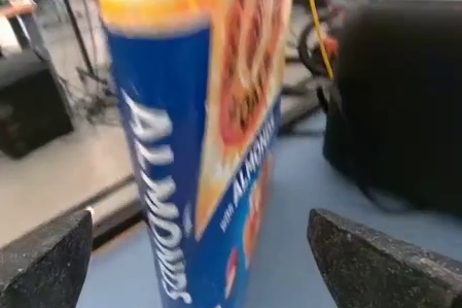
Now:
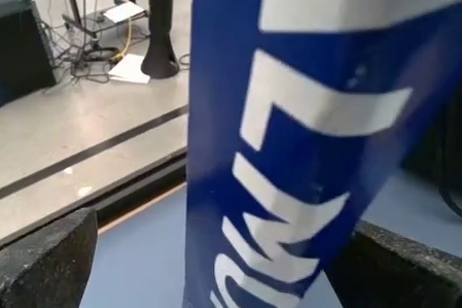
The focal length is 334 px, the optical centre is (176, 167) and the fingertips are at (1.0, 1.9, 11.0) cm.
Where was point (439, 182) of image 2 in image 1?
[356, 178]
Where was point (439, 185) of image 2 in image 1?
[357, 181]
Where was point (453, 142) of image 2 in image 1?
[361, 150]
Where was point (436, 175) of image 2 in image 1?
[352, 173]
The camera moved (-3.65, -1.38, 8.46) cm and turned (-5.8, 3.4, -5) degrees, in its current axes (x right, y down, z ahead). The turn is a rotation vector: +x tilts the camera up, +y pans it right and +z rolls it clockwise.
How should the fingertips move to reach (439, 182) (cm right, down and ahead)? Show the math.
Match in image 1: (356, 178)
Lens distortion: small
Without the rotation = (356, 178) rotated by (5.8, -3.4, 5) degrees = (331, 159)
Shift in x = 331 − 439 = -108 px
Pixels from centre = 331 − 176 = 155 px
Depth = (focal length × move right − pixels from centre × move ahead) ÷ shift = (334 × (-3.65) − 155 × 8.46) ÷ (-108) = (-1219.1 − 1311.3) ÷ (-108) = -2530.4 ÷ (-108) = 23.4 cm
Right of the camera ≈ 18.7 cm
Down from the camera ≈ 1.1 cm
From the fingertips = (right, down, depth) − fingertips = (18.7, 1.1, 23.4) − (1.0, 1.9, 11.0) = (17.7, -0.8, 12.4) cm
Between the fingers? no
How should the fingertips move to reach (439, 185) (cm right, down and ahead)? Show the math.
Match in image 1: (357, 181)
Lens distortion: small
Without the rotation = (357, 181) rotated by (5.8, -3.4, 5) degrees = (332, 162)
Shift in x = 332 − 439 = -107 px
Pixels from centre = 332 − 176 = 156 px
Depth = (focal length × move right − pixels from centre × move ahead) ÷ shift = (334 × (-3.65) − 156 × 8.46) ÷ (-107) = (-1219.1 − 1319.76) ÷ (-107) = -2538.86 ÷ (-107) = 23.7 cm
Right of the camera ≈ 18.9 cm
Down from the camera ≈ 1.3 cm
From the fingertips = (right, down, depth) − fingertips = (18.9, 1.3, 23.7) − (1.0, 1.9, 11.0) = (17.9, -0.6, 12.7) cm
Between the fingers? no
